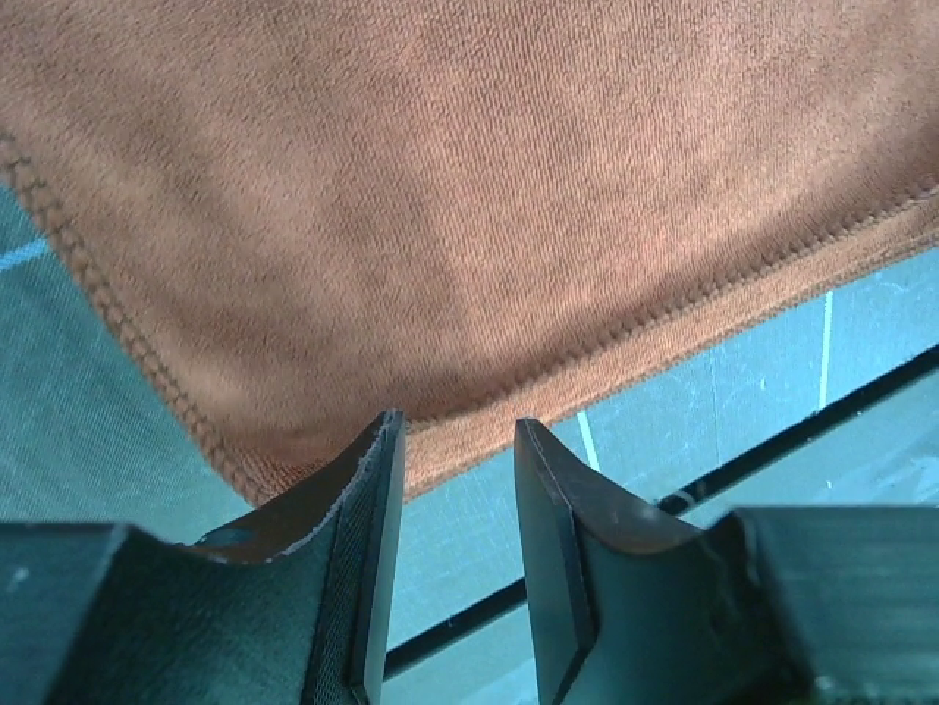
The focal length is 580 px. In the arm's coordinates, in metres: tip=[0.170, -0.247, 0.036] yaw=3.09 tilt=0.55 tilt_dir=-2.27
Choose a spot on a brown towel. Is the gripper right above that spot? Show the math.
Brown towel: pixel (471, 213)
Going straight down, the gripper lands at: (433, 388)
Error right in the image ≈ 0.010 m
Error up in the image ≈ 0.051 m
Image right, in the arm's axes = (cos(yaw), sin(yaw)) = (cos(3.09), sin(3.09)) = (-0.999, 0.052)
Image up, in the arm's axes = (-sin(yaw), cos(yaw)) = (-0.052, -0.999)
Move = error right × image right + error up × image up = 0.010 × (-0.999, 0.052) + 0.051 × (-0.052, -0.999) = (-0.013, -0.050) m
Goal = tip + move = (0.170, -0.247) + (-0.013, -0.050) = (0.157, -0.297) m
Length of the move = √((-0.013)² + (-0.050)²) = 0.052 m
Lined up (within 0.02 m)? 0.052 ≥ 0.02, so no
